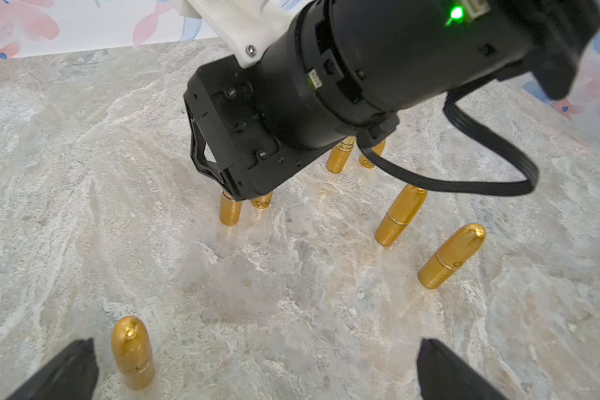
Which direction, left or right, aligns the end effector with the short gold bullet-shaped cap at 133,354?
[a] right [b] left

[b]

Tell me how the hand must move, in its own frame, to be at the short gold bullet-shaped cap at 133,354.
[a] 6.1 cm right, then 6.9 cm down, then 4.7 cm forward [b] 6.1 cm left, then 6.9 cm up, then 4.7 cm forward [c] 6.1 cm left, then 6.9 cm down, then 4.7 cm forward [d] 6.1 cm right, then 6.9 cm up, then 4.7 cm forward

[c]

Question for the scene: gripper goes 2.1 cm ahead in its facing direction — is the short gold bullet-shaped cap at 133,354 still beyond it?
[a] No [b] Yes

[b]

